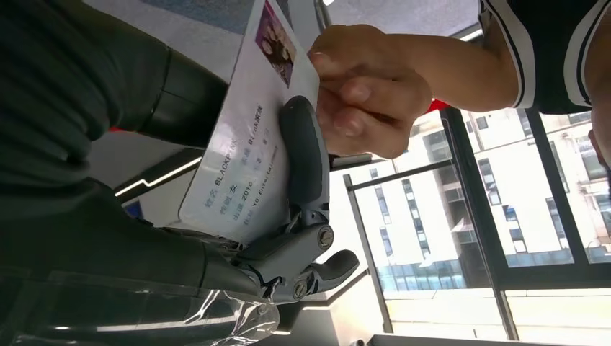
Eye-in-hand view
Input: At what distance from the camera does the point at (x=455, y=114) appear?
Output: Approx. 280.6 centimetres.
